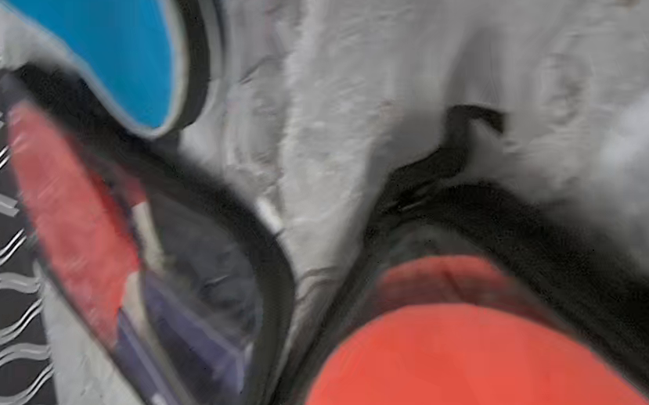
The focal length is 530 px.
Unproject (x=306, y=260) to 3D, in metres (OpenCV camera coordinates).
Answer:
(-0.008, 0.026, 0.263)

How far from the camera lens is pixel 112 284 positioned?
357 millimetres

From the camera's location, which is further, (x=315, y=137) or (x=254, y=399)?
(x=254, y=399)

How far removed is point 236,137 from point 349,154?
0.241 ft

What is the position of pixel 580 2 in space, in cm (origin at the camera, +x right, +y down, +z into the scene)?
(7.7, -5.6, 14.9)

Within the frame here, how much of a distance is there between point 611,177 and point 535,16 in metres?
0.05

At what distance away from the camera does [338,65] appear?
0.21 meters

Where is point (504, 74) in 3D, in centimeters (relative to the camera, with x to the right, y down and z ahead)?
(6.1, -4.0, 17.1)

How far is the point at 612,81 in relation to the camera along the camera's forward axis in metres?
0.15

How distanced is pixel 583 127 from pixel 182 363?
25.4cm

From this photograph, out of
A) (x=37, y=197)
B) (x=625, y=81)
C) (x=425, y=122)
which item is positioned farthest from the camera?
(x=37, y=197)

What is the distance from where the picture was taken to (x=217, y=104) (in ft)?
0.91

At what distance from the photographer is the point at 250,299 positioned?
0.874ft

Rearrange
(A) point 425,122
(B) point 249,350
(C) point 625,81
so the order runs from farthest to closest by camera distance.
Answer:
(B) point 249,350 > (A) point 425,122 > (C) point 625,81

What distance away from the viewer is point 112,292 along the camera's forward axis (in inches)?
14.14

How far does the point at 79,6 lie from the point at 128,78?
0.140ft

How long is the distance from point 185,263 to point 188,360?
0.188 ft

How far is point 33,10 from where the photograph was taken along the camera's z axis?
293 mm

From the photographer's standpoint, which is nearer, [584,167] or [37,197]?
[584,167]

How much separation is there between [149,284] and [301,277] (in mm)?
107

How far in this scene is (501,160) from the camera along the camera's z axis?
179 millimetres

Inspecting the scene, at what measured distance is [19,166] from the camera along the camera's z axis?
39.4 cm

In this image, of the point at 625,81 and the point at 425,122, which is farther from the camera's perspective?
the point at 425,122
